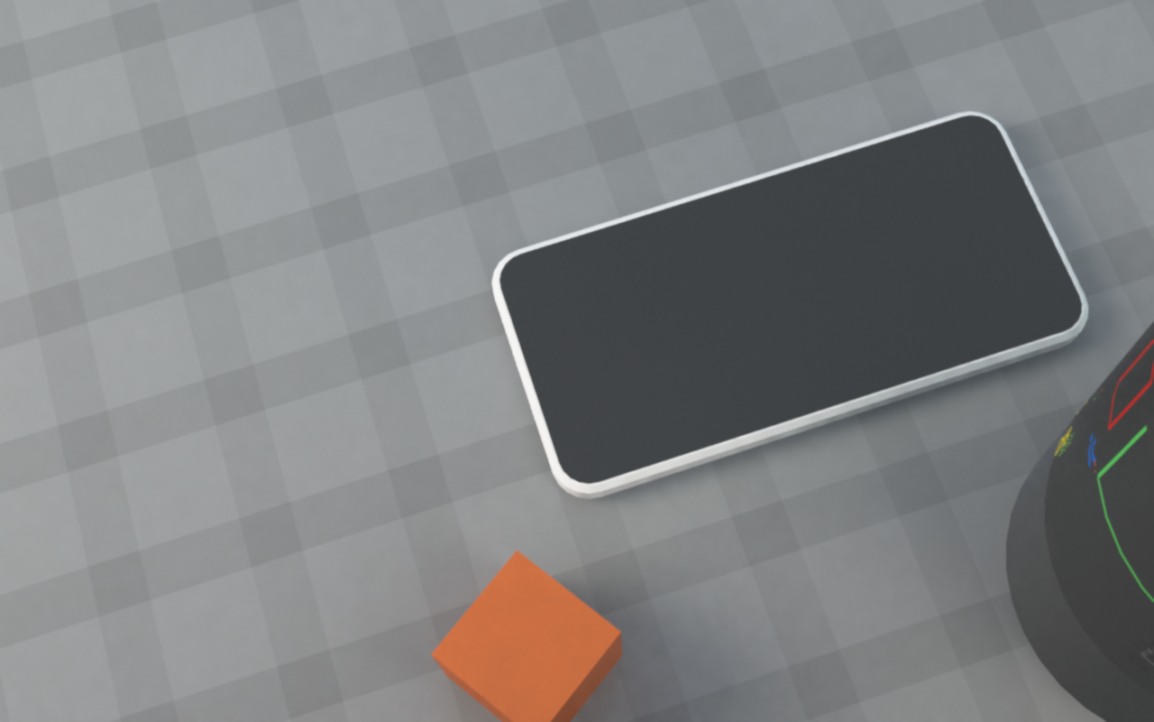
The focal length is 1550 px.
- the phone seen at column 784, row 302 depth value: 40.7 cm
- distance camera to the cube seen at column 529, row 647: 35.5 cm
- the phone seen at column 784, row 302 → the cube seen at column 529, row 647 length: 11.7 cm
